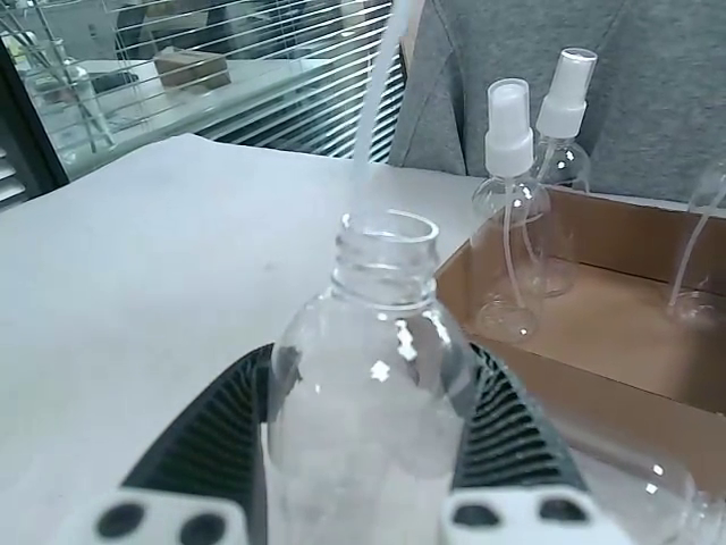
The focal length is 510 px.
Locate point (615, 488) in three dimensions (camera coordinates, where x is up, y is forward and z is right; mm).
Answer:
(-96, 229, 109)

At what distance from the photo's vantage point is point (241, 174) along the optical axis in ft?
1.951

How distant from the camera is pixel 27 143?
0.665 m

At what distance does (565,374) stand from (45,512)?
0.266m

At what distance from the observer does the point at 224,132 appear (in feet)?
3.346

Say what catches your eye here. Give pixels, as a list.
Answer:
- clear plastic bottle (374, 340)

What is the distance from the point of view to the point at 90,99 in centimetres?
79.1

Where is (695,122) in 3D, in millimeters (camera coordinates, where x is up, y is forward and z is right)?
(110, 373, 235)

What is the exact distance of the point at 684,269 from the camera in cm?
33.1

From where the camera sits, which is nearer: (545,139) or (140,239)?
(545,139)

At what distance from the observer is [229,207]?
0.526 metres

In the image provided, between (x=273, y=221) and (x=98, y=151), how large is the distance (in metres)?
0.492

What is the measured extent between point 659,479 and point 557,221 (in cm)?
18.8

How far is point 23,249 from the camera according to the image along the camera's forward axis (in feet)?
1.636

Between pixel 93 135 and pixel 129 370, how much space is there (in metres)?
0.614

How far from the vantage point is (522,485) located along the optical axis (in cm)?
8.2

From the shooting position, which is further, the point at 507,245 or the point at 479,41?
the point at 479,41

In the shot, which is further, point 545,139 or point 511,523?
point 545,139
